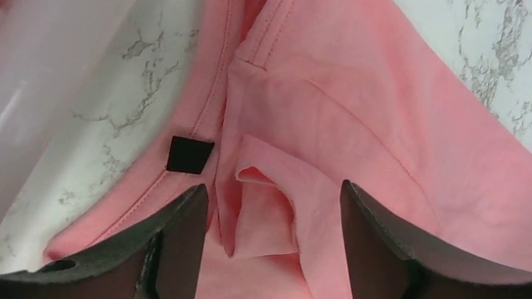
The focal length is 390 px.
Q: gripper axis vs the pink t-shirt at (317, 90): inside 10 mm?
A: No.
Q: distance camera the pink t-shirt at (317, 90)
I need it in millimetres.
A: 196
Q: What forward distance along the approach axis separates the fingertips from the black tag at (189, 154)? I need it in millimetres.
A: 27
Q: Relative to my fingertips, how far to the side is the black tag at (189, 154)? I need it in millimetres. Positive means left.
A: 38
